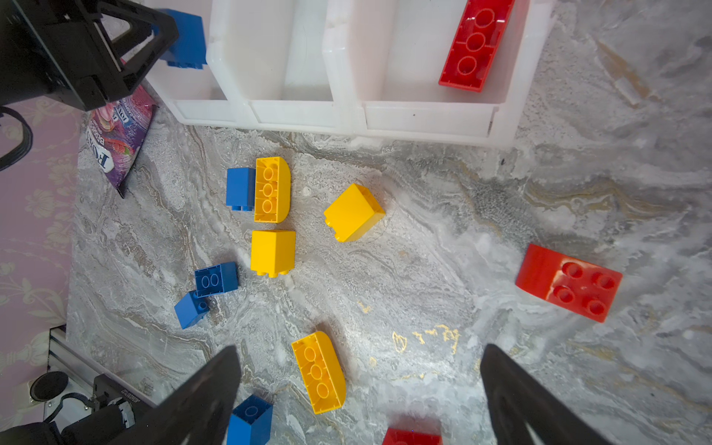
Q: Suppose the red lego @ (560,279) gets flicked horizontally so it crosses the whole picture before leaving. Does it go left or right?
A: left
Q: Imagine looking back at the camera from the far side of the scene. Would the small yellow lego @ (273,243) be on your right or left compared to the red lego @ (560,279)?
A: right
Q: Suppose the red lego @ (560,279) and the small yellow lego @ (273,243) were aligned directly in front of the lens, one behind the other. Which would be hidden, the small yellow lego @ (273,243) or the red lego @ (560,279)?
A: the small yellow lego
